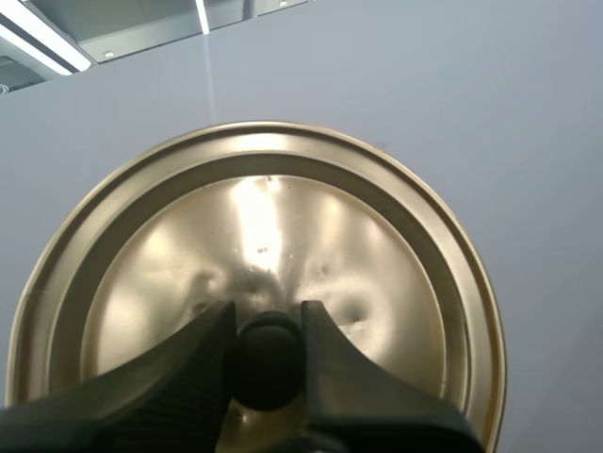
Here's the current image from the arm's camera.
Out of the spot at (x=368, y=130) and the spot at (x=588, y=285), the one further from the camera is the spot at (x=588, y=285).
The z-distance from the camera to the spot at (x=507, y=274) is 39.3 centimeters.
The depth of the spot at (x=522, y=386) is 41.2 centimeters.
The distance from the camera to the spot at (x=561, y=192) comes out to 39.2 centimeters.
Seen from the camera, the spot at (x=430, y=63) lies at a depth of 35.4 centimeters.
